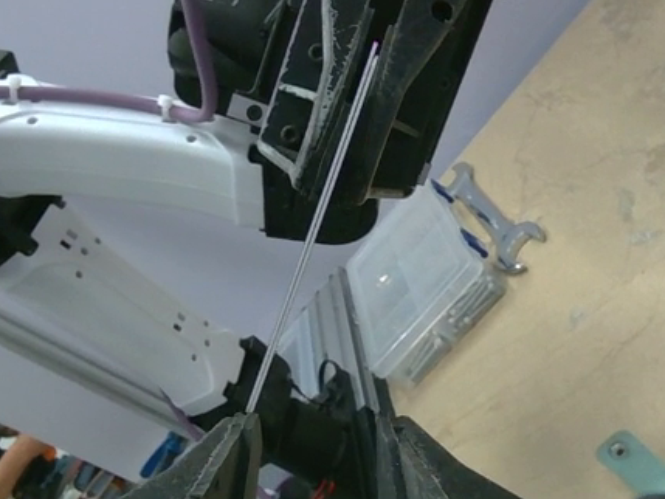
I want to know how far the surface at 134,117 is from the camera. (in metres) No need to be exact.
0.38m.
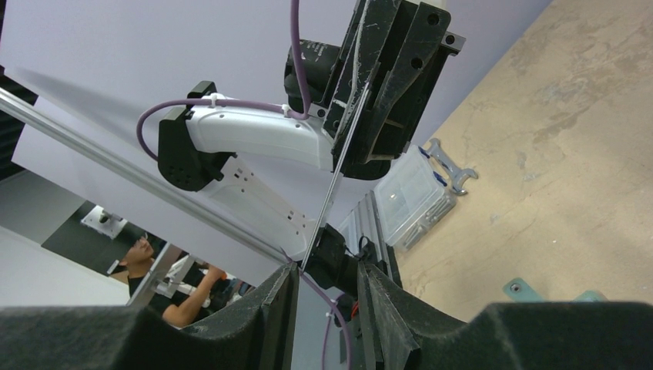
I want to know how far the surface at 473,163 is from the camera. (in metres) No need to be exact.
0.56m.
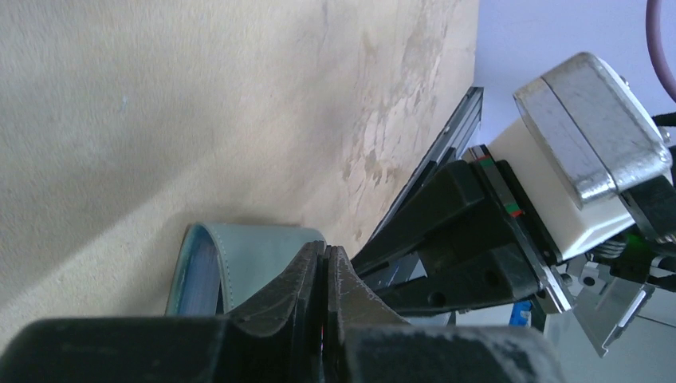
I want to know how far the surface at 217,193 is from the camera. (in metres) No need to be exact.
0.19m.
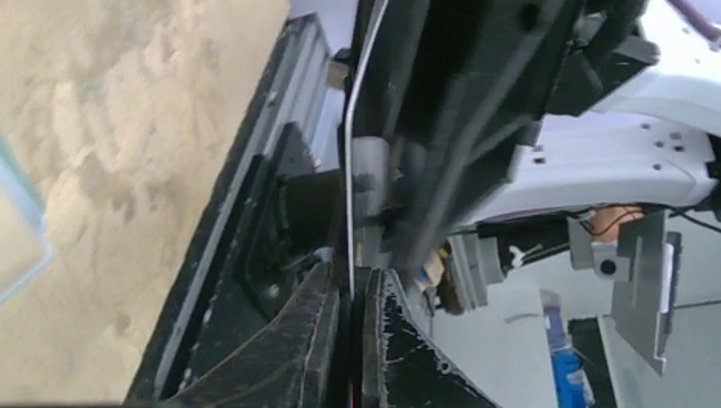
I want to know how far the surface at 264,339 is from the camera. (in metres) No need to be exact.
0.10m.
